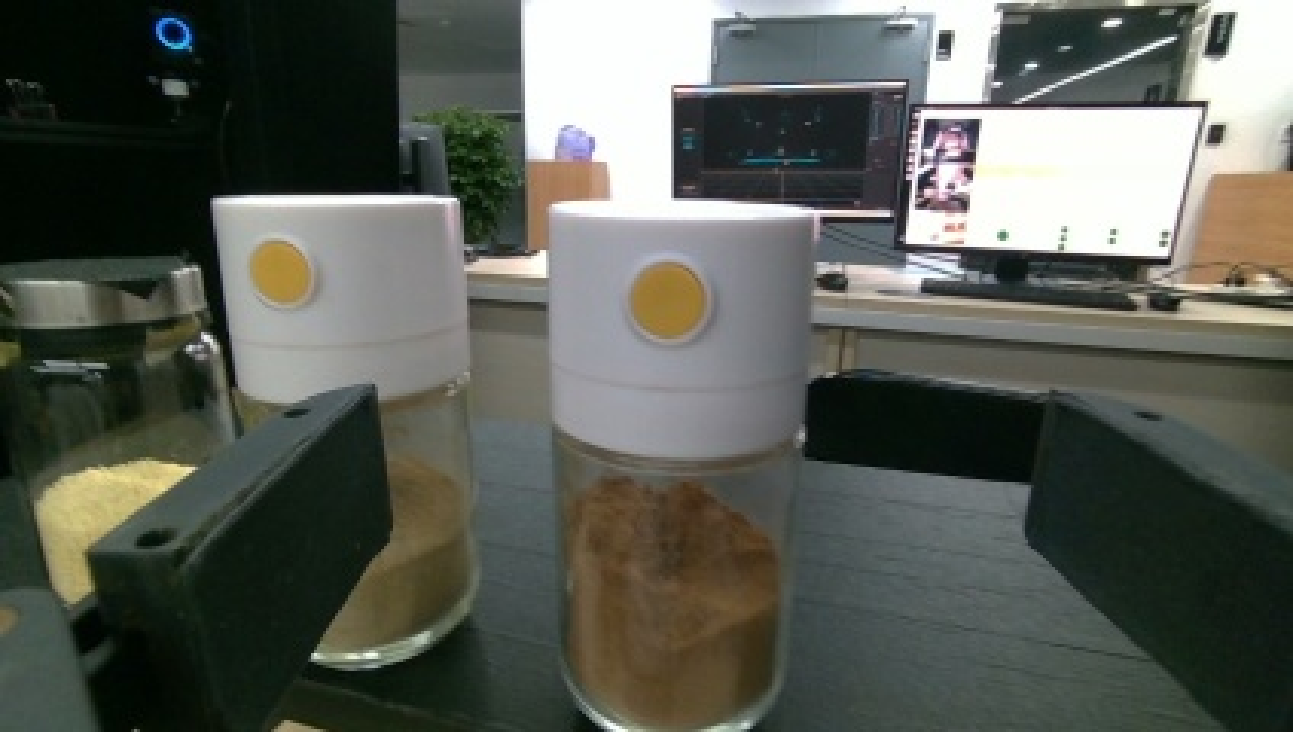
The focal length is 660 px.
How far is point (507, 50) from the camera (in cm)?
476.5
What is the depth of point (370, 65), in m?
1.366
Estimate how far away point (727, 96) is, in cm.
172.4
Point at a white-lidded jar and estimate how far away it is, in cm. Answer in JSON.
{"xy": [681, 276], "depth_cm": 12.0}
